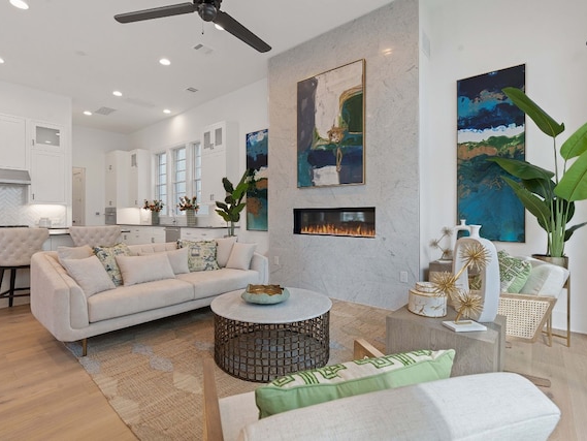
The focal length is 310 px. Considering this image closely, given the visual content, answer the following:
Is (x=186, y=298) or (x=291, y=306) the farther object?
(x=186, y=298)

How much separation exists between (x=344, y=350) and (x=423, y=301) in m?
1.18

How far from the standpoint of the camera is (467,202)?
3530 mm

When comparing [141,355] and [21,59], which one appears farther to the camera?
[21,59]

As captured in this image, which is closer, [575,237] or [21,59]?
[575,237]

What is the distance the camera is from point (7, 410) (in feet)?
5.84

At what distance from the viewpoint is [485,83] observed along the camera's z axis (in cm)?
343

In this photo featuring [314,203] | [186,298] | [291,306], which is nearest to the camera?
[291,306]

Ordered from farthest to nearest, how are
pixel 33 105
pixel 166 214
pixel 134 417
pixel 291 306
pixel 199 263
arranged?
pixel 166 214
pixel 33 105
pixel 199 263
pixel 291 306
pixel 134 417

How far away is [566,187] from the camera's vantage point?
2412 mm

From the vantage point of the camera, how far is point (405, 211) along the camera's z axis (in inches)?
141

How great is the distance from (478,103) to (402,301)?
2332 millimetres

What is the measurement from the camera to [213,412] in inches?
29.0

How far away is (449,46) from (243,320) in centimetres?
381

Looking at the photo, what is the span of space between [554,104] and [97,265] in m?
4.55

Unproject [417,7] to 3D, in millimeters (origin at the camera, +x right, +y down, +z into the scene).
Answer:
(1348, -2318, 3442)

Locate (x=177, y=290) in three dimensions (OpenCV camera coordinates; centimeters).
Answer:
(-110, 67, 294)

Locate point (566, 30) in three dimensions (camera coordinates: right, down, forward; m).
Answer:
(2.61, -1.82, 3.05)

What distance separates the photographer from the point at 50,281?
95.2 inches

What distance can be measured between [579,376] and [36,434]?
3.37 metres

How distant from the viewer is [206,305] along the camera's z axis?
3225 mm

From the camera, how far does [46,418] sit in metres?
1.71

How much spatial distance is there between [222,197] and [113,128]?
179 inches
